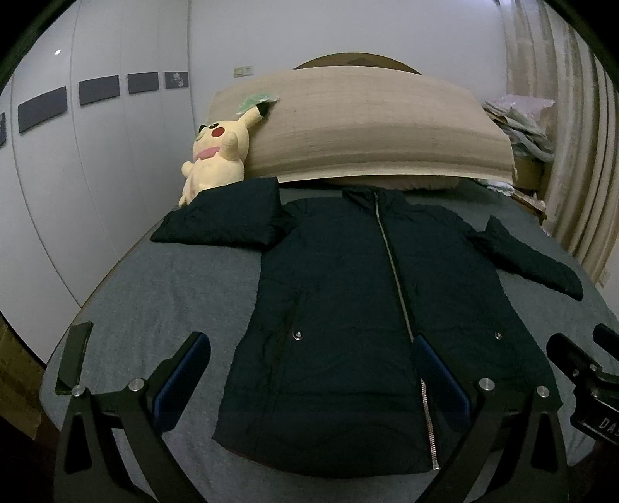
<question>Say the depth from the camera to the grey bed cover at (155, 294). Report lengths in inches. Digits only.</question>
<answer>14.5</answer>
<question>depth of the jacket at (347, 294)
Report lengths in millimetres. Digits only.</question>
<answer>360</answer>
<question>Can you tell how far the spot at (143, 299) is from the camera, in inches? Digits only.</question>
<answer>14.1</answer>
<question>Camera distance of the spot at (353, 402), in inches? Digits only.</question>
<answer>8.9</answer>
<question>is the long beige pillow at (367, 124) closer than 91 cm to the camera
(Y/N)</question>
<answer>Y</answer>
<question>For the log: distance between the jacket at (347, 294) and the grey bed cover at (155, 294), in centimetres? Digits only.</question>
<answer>34.5</answer>
